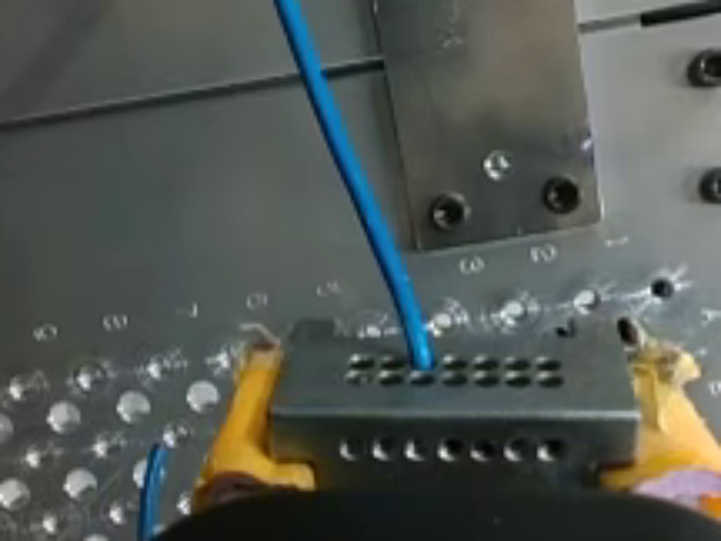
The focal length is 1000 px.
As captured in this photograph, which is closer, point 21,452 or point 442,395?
point 442,395

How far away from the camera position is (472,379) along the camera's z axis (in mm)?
120

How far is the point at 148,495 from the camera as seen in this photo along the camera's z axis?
291mm

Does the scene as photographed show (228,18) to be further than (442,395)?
Yes

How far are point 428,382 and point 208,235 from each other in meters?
0.175

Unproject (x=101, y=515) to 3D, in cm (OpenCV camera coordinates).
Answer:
(-7.6, 7.3, 30.1)

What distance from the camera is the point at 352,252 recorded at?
0.283m

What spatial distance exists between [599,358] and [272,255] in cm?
17.2

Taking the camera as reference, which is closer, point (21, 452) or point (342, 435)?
point (342, 435)

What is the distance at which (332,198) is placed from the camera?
283 millimetres

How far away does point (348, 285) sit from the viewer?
0.932 feet

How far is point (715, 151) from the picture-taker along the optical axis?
278 mm

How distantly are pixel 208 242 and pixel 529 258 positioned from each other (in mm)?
91

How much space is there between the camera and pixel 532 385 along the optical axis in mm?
118

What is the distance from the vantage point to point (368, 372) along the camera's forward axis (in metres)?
0.123

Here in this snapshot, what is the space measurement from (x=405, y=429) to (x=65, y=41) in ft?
0.686

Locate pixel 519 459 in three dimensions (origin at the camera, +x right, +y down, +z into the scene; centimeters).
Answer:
(1.8, 2.2, 11.4)

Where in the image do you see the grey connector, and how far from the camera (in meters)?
(448, 419), 0.113 meters
